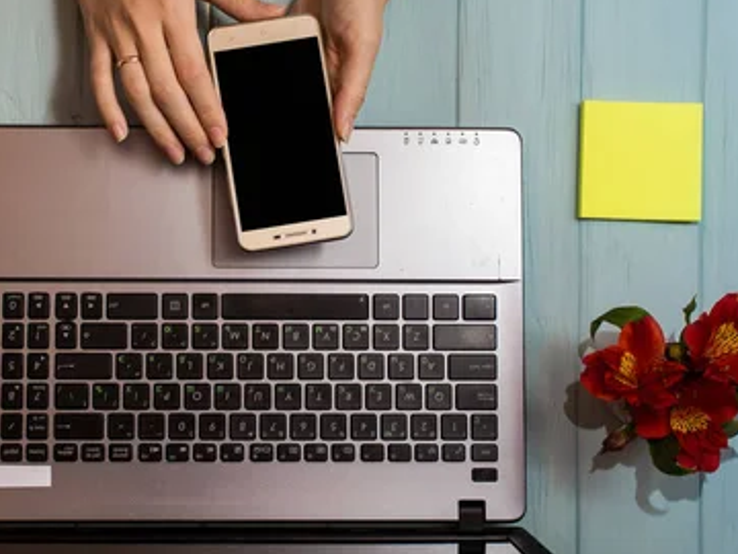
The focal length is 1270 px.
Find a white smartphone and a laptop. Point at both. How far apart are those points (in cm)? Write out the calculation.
White smartphone: pixel (279, 134), depth ≈ 78.6 cm
Laptop: pixel (220, 415), depth ≈ 79.4 cm
Offset in the image plane ≈ 17.9 cm
Depth offset = 79.4 - 78.6 = 0.8 cm
Straight-line distance = √(offset in the image plane² + depth offset²) = √(17.9² + 0.8²) = 17.9 cm
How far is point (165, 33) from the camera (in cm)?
79.1
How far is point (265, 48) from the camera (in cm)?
79.2
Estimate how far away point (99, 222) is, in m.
0.80
